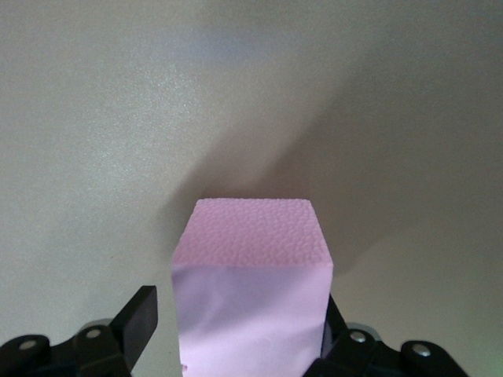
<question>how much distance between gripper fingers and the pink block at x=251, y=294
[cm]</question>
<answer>5.9 cm</answer>
